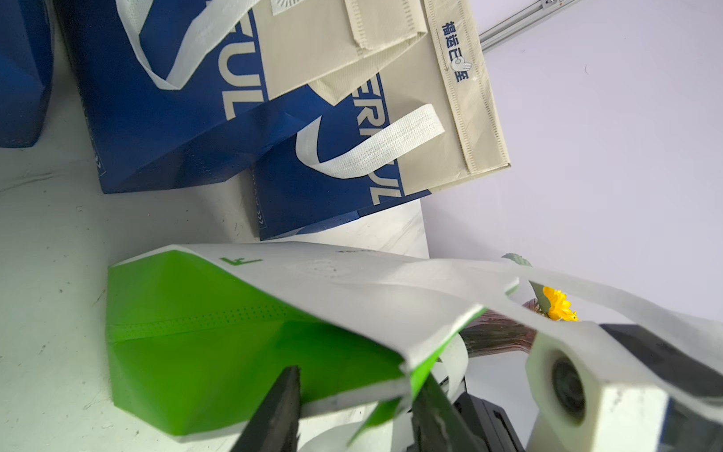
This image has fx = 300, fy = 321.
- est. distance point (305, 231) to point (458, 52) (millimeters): 225
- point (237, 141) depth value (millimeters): 234
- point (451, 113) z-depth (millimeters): 246
